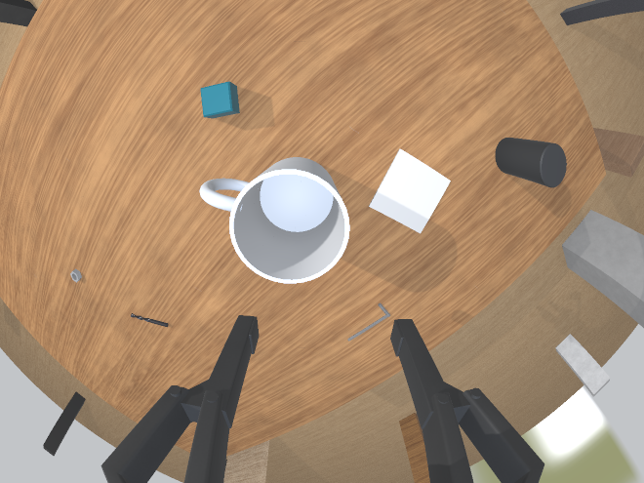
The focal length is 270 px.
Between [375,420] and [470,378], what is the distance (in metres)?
0.828

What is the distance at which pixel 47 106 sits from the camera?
0.641ft

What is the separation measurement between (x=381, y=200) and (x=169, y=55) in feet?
0.869

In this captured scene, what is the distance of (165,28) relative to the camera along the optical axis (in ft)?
0.616

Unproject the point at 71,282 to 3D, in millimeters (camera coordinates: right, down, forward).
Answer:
(-380, 59, 290)

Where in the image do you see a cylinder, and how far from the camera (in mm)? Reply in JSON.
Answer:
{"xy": [532, 160], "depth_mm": 192}

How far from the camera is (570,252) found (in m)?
1.252

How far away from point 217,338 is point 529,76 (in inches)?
20.04

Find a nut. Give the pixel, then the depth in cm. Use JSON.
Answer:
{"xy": [75, 275], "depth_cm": 28.4}

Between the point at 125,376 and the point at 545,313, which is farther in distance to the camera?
the point at 545,313

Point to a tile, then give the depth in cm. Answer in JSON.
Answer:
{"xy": [409, 191], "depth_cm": 26.3}

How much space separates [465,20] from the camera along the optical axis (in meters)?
0.195

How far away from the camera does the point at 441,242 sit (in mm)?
287

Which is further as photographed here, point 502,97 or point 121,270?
point 121,270

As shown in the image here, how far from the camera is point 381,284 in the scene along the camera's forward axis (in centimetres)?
30.4

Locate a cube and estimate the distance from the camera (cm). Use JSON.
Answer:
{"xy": [220, 100], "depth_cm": 20.1}

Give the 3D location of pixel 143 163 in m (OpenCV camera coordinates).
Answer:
(-0.188, -0.084, 0.240)

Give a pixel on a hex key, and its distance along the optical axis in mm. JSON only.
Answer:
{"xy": [373, 324], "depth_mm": 321}

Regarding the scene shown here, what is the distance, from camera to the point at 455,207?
0.272 meters

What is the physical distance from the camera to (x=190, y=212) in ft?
0.865

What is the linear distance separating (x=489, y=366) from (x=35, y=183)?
2.473 metres

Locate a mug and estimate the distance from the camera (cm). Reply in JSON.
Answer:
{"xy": [285, 220], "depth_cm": 26.7}

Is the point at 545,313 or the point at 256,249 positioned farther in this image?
the point at 545,313
